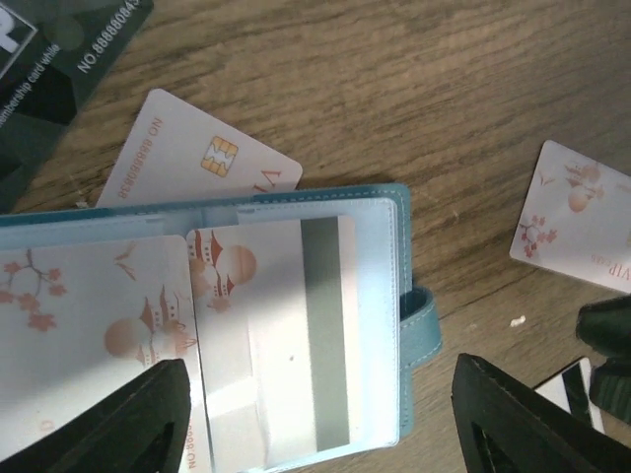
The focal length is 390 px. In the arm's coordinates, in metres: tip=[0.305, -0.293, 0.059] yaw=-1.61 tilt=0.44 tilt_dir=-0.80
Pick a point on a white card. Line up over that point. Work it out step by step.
White card: at (182, 155)
Going straight down, the gripper lands at: (288, 332)
Error right in the image ≈ -0.030 m
Error up in the image ≈ 0.058 m
Image right, in the arm's axes = (cos(yaw), sin(yaw)) = (cos(-1.61), sin(-1.61)) = (-0.039, -0.999)
Image up, in the arm's axes = (-sin(yaw), cos(yaw)) = (0.999, -0.039)
Move = error right × image right + error up × image up = -0.030 × (-0.039, -0.999) + 0.058 × (0.999, -0.039) = (0.059, 0.028) m
Goal = tip + move = (0.305, -0.293) + (0.059, 0.028) = (0.364, -0.265) m
Length of the move = √(0.059² + 0.028²) = 0.065 m
Already lined up (within 0.02 m)? 0.065 ≥ 0.02, so no
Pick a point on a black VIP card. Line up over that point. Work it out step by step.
Black VIP card: at (60, 44)
Going straight down, the gripper lands at: (288, 332)
Error right in the image ≈ -0.063 m
Error up in the image ≈ 0.089 m
Image right, in the arm's axes = (cos(yaw), sin(yaw)) = (cos(-1.61), sin(-1.61)) = (-0.039, -0.999)
Image up, in the arm's axes = (-sin(yaw), cos(yaw)) = (0.999, -0.039)
Move = error right × image right + error up × image up = -0.063 × (-0.039, -0.999) + 0.089 × (0.999, -0.039) = (0.091, 0.059) m
Goal = tip + move = (0.305, -0.293) + (0.091, 0.059) = (0.396, -0.234) m
Length of the move = √(0.091² + 0.059²) = 0.108 m
Already lined up (within 0.02 m)? 0.108 ≥ 0.02, so no
